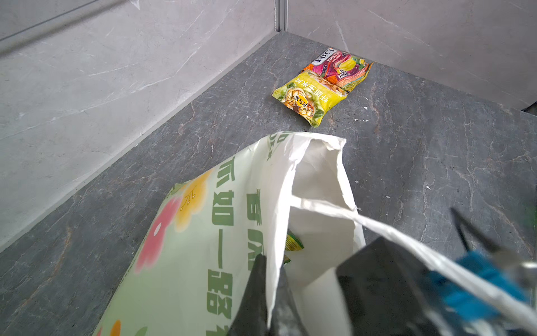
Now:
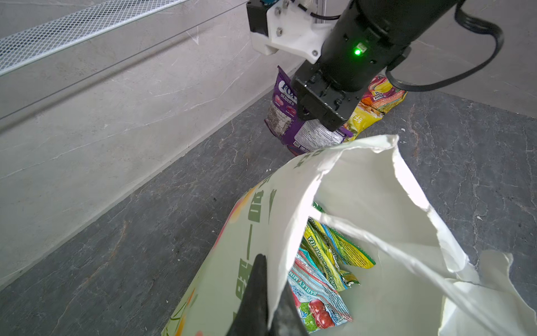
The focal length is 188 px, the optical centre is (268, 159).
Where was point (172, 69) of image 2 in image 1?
[108, 41]
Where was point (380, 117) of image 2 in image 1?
[345, 95]
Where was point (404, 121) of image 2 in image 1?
[366, 99]
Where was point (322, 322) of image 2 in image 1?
hidden
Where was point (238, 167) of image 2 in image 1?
[202, 154]
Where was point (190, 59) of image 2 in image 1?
[132, 29]
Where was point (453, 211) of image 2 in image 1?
[407, 184]
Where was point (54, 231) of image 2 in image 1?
out of view
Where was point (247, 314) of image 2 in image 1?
on the gripper
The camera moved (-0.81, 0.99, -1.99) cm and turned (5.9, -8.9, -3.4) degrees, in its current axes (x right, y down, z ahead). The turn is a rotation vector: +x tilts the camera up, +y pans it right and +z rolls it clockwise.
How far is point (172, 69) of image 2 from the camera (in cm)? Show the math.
In image 1: (108, 41)
Lens distortion: small, but non-square pixels can throw off triangulation
Estimated depth ≈ 42.5 cm
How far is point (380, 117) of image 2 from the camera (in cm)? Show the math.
In image 1: (345, 95)
Lens distortion: small
Without the rotation = (345, 95) rotated by (-5.9, 8.9, 3.4) degrees = (382, 117)
Parallax in x = 382 − 380 = 2 px, too small to triangulate
Estimated depth ≈ 45.6 cm
